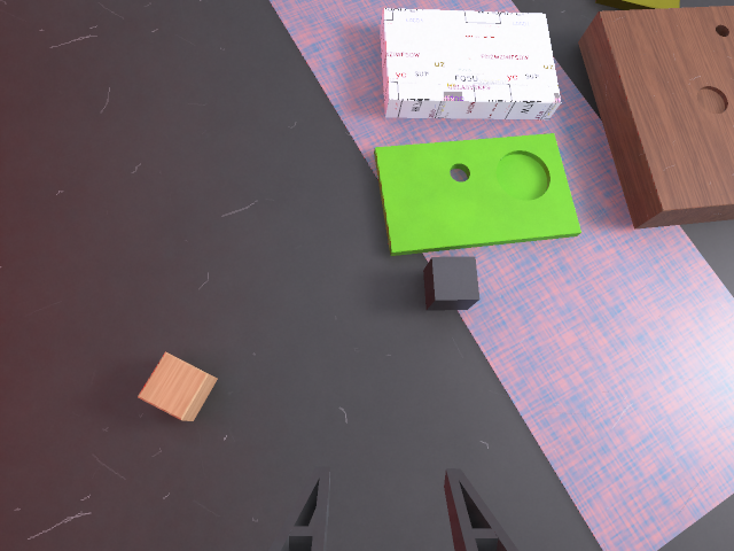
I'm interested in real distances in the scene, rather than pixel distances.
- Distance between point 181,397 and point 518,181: 30.1 cm
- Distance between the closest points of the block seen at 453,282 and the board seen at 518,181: 1.4 cm
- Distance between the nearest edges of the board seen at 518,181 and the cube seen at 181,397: 15.4 cm
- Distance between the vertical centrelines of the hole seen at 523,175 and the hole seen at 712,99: 16.5 cm
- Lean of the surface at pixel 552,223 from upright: 90 degrees
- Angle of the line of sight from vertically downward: 18 degrees
